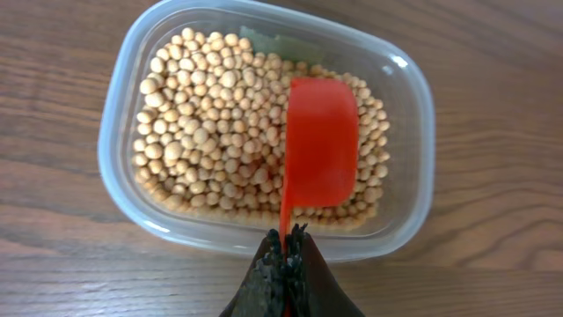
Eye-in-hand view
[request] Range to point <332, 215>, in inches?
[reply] 6.4 inches
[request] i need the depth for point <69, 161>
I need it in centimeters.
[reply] 17.2 centimeters
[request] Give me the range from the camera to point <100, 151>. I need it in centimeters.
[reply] 11.2 centimeters
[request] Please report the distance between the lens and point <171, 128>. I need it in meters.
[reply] 0.134 meters
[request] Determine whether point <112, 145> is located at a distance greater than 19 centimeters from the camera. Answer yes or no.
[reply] No
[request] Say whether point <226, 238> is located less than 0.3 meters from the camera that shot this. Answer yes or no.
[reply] Yes
